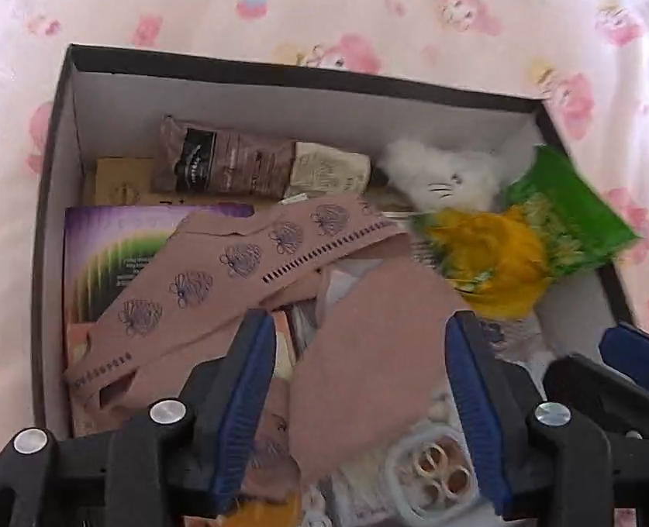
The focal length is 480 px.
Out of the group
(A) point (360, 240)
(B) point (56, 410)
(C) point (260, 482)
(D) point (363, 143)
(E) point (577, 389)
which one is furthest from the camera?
(D) point (363, 143)

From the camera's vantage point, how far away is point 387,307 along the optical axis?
0.827 ft

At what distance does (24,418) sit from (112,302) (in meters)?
0.083

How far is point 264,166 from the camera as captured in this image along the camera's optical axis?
0.860ft

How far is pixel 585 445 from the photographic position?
0.222ft

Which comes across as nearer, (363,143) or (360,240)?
(360,240)

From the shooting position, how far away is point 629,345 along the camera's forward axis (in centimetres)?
15.9

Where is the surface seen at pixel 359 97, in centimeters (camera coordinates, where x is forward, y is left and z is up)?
(25.0, -1.9, 9.1)

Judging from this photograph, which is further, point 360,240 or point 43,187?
point 360,240

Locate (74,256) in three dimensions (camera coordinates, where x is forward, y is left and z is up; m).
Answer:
(0.212, 0.123, 0.000)

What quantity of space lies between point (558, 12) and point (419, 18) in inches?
8.18

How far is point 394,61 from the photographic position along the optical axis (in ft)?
1.244

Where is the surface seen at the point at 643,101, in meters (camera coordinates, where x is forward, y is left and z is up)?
(0.422, -0.355, 0.171)

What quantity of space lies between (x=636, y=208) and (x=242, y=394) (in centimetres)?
44.7

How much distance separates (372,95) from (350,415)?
168 mm

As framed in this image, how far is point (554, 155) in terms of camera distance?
0.278 metres

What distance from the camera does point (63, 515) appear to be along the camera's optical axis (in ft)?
0.213

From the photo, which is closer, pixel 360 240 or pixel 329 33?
pixel 360 240

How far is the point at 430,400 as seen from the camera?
0.797ft

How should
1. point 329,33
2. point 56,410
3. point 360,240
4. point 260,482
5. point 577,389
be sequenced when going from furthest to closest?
point 329,33 > point 360,240 > point 260,482 > point 56,410 > point 577,389

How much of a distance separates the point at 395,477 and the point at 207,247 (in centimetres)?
14.3

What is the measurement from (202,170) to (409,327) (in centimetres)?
14.0

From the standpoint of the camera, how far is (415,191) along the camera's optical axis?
0.295 metres
